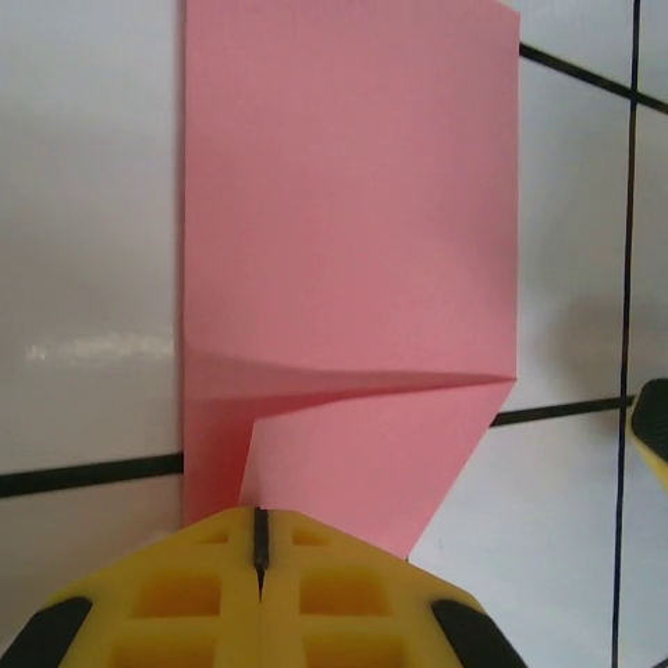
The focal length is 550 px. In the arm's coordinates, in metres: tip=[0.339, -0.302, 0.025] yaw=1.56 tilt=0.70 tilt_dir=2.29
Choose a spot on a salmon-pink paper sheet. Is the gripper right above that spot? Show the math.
Salmon-pink paper sheet: at (350, 230)
Going straight down, the gripper lands at: (221, 513)
Offset right in the image ≈ 0.031 m
Offset up in the image ≈ 0.057 m
Image right, in the arm's axes = (cos(yaw), sin(yaw)) = (cos(1.56), sin(1.56)) = (0.011, 1.000)
Image up, in the arm's axes = (-sin(yaw), cos(yaw)) = (-1.000, 0.011)
Move = offset right · image right + offset up · image up = 0.031 · (0.011, 1.000) + 0.057 · (-1.000, 0.011) = (-0.057, 0.032) m
Target = tip + move = (0.339, -0.302) + (-0.057, 0.032) = (0.282, -0.270) m
Length of the move = √((-0.057)² + 0.032²) = 0.065 m
Lined up (within 0.02 m)? 0.065 ≥ 0.02, so no
